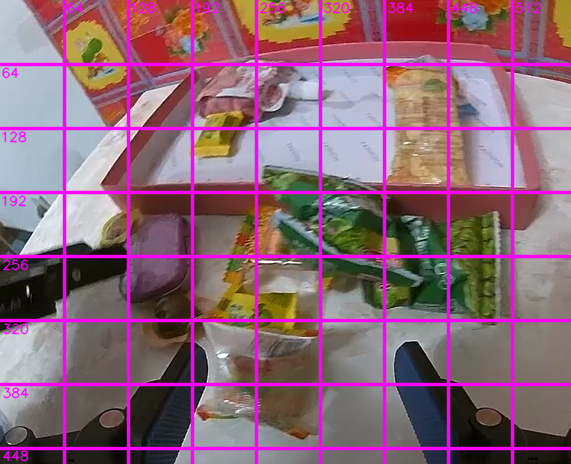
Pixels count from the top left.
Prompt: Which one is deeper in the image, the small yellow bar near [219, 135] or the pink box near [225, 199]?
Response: small yellow bar

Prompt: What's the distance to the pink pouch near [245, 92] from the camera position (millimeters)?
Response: 260

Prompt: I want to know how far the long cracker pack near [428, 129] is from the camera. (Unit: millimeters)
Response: 185

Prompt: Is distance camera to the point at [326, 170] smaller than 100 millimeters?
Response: no

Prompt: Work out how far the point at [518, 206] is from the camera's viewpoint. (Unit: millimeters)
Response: 144

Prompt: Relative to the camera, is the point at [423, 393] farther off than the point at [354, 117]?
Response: no

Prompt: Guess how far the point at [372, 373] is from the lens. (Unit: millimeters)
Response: 139

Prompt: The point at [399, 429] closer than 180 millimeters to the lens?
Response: yes

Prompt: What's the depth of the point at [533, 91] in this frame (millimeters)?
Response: 225

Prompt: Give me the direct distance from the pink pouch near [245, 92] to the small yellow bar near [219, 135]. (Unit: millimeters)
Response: 41

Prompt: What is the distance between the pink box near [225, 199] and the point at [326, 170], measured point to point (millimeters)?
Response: 66

